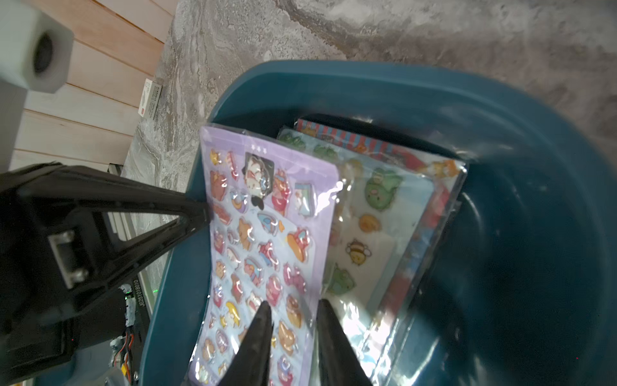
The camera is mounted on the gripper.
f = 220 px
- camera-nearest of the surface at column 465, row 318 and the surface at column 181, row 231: surface at column 465, row 318
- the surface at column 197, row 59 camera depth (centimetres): 28.3
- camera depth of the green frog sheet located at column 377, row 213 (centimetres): 10.2
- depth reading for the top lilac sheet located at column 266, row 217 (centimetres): 11.7
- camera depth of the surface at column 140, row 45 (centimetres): 39.5
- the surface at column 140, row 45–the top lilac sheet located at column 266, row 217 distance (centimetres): 46.8
